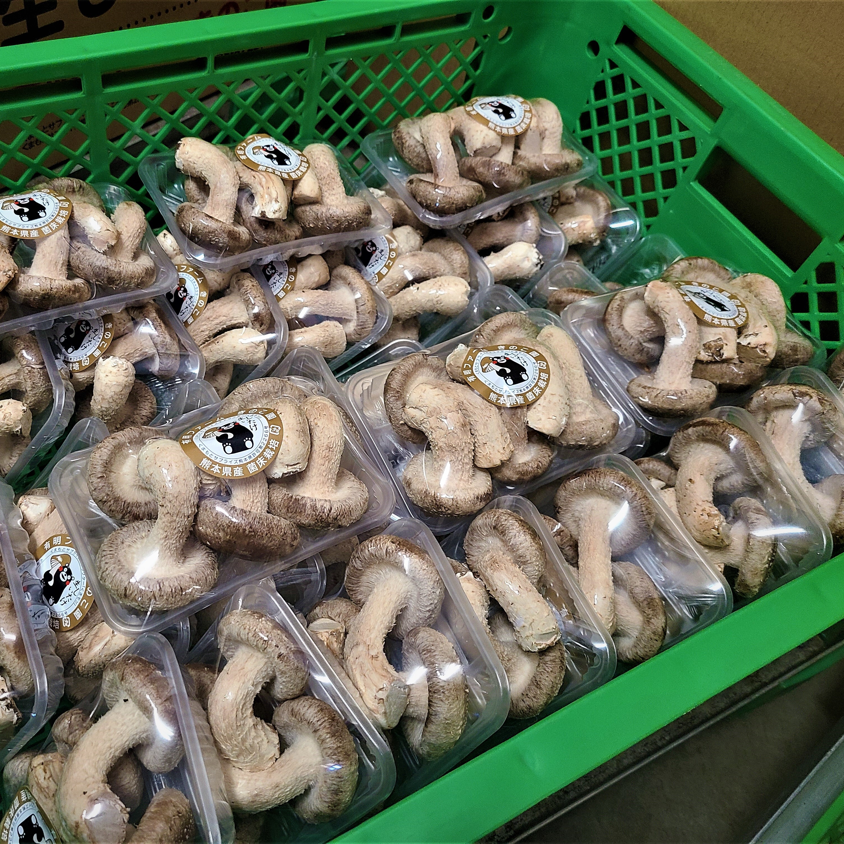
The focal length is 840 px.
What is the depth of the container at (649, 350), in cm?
42.8
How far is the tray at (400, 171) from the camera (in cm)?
56.5
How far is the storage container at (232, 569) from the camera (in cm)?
34.2
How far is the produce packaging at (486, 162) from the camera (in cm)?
55.4
